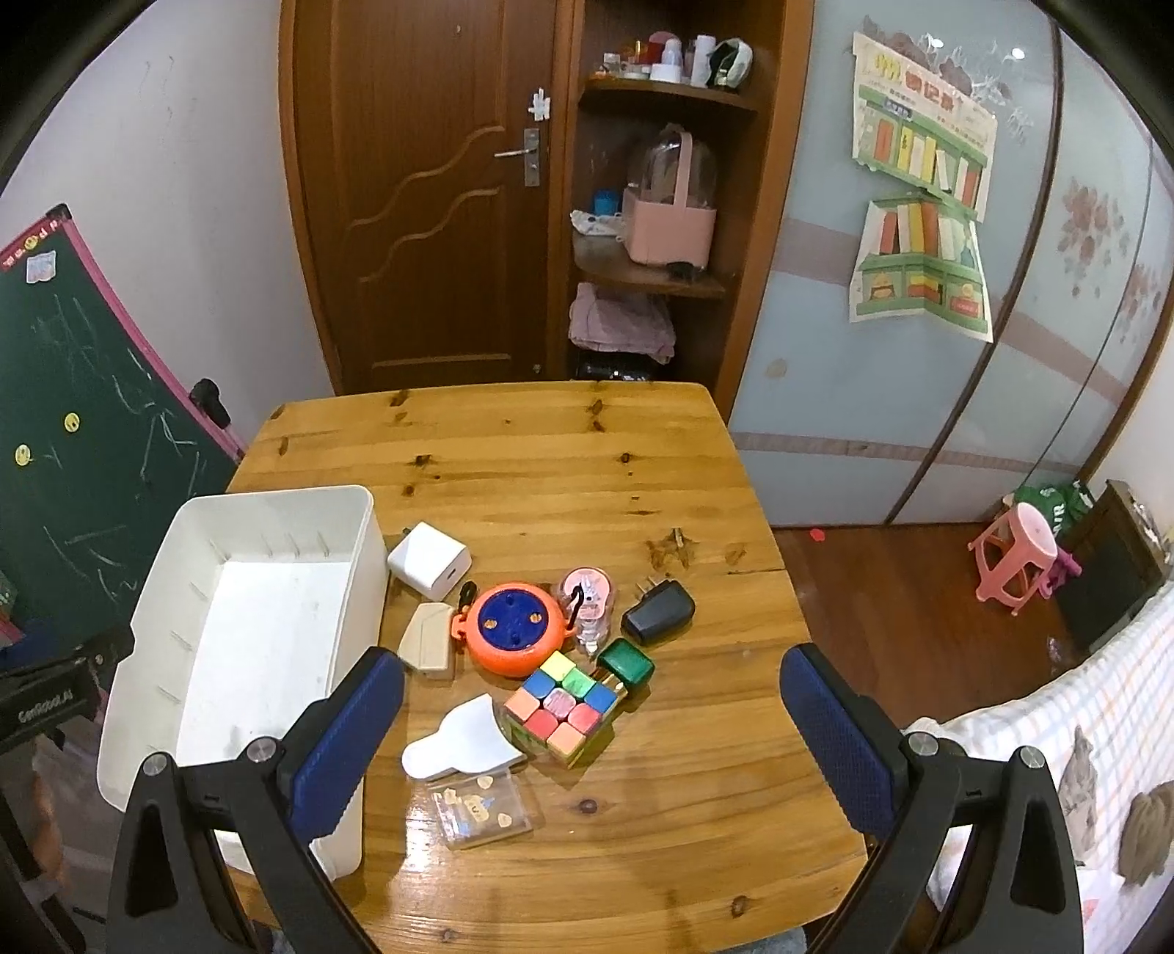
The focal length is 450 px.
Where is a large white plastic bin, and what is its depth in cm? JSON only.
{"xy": [258, 607], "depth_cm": 34.9}
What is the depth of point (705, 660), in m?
0.354
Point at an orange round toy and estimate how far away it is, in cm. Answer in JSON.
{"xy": [515, 624], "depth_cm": 33.2}
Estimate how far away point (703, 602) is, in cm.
39.1
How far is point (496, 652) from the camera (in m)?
0.314
